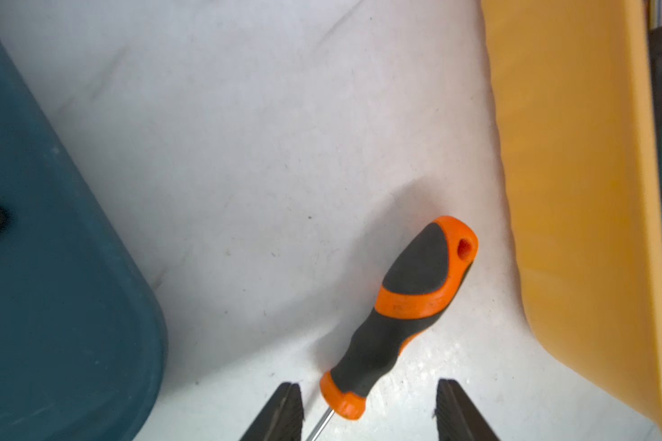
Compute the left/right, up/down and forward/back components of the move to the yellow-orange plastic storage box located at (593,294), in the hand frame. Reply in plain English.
Roughly 0.078 m to the right, 0.021 m up and 0.019 m forward.
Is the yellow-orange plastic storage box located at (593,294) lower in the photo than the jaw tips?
No.
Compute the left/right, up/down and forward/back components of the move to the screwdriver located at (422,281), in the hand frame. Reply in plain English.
Roughly 0.022 m to the right, 0.022 m up and 0.025 m forward.
